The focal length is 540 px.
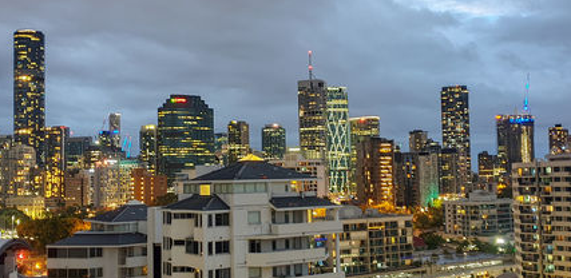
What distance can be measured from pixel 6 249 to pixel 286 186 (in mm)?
26344

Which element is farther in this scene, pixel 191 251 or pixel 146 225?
pixel 146 225

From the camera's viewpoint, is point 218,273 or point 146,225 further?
point 146,225

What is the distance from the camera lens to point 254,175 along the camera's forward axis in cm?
5033

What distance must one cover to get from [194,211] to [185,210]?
4.53 feet

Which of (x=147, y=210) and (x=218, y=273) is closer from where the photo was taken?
(x=218, y=273)

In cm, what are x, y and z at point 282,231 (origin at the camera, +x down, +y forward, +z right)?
(827, 4783, -26)

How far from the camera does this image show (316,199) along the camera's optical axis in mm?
51231

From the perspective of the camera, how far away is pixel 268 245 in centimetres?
4873

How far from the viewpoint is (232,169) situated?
2069 inches

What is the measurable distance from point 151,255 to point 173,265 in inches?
210

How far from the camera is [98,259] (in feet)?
172

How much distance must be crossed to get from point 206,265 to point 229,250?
2.50 metres

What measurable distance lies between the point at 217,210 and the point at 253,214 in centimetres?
352

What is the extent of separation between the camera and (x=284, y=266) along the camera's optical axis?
161 feet

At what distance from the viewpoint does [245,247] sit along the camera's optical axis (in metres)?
47.4

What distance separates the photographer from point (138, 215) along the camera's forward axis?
5748 cm

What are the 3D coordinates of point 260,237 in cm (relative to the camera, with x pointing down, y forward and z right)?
(873, 4768, -226)

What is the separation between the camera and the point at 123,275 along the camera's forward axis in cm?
5356

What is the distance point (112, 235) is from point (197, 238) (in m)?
12.6

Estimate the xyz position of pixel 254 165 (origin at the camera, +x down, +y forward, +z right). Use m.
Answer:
(2.59, 52.78, -3.03)
